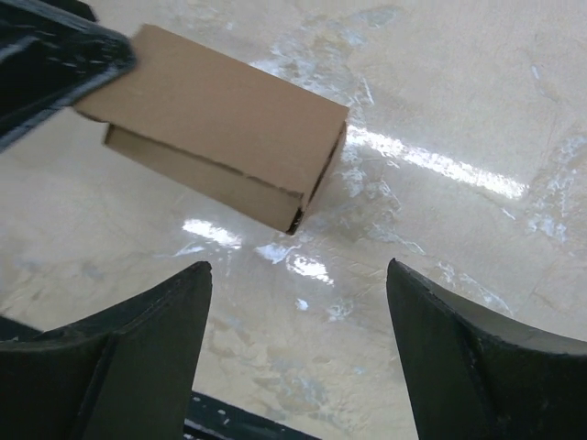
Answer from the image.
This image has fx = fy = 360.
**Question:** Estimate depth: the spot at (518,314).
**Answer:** 0.270 m

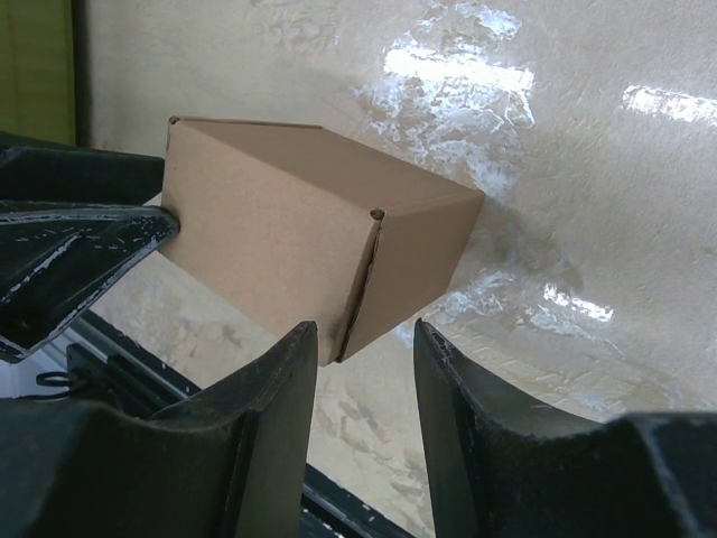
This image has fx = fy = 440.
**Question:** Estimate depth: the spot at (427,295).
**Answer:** 0.218 m

